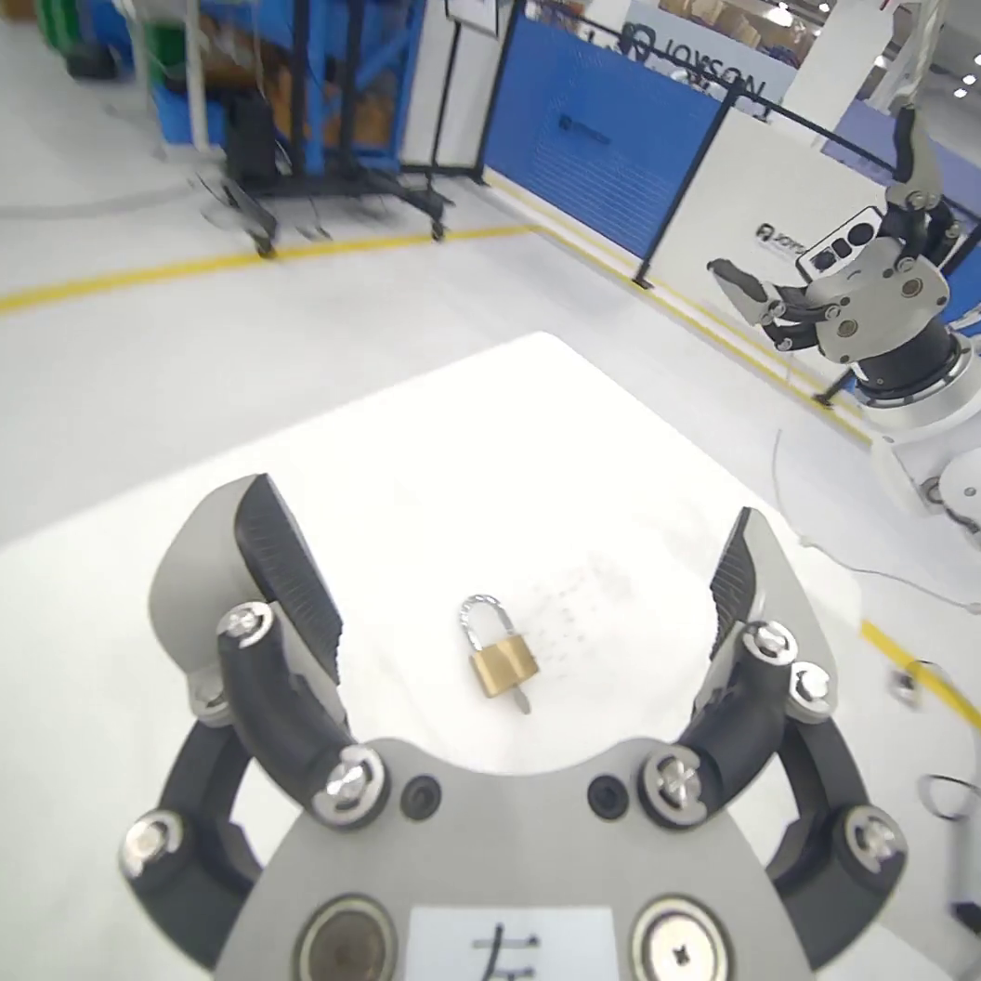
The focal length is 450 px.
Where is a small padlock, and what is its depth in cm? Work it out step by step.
Position in the image: (507, 662)
Edge pixels: (469, 596), (528, 713)
Size in pixels = sqrt((528 - 469)**2 + (713 - 596)**2) = 131 px
Actual size ~ 9.9 cm
Depth = focal length * actual size / size in pixels = 450 * 9.9 / 131 = 34.0 cm
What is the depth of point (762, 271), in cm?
250.8
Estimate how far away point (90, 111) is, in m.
2.168
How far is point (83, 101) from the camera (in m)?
2.222
